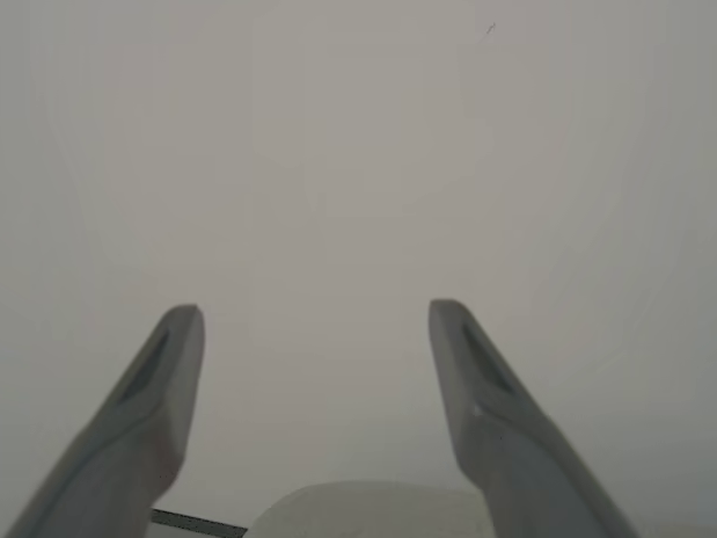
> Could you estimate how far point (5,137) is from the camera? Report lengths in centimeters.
I'd say 49.9 cm.
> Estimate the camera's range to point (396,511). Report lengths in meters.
Estimated at 0.489 m.
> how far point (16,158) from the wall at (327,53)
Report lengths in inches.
About 11.9 in.
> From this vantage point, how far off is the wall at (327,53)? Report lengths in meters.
Maybe 0.451 m.
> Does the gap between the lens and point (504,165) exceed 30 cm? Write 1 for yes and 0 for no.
1
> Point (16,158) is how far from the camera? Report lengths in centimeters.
That's 50.4 cm.
